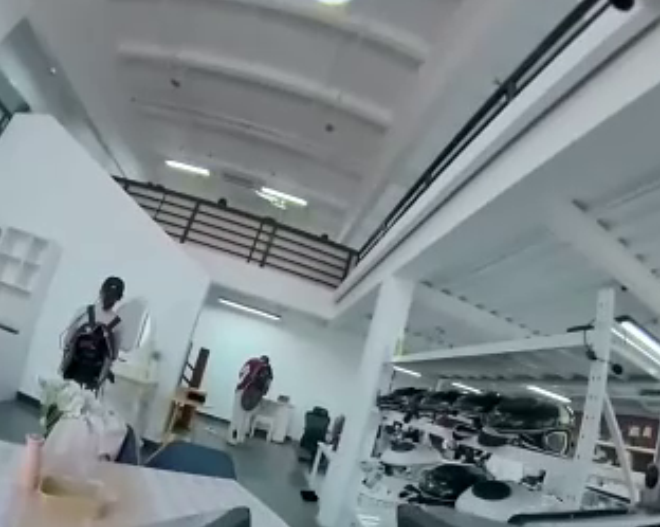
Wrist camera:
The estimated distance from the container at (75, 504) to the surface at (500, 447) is 1.36 meters.
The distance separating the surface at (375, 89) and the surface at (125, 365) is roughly 5.38 meters.
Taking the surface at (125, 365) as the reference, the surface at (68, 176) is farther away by 0.48 meters.
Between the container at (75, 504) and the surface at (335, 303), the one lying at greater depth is the surface at (335, 303).
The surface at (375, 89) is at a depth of 5.25 meters.
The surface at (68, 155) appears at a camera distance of 3.53 meters.
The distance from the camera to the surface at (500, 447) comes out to 0.97 meters.
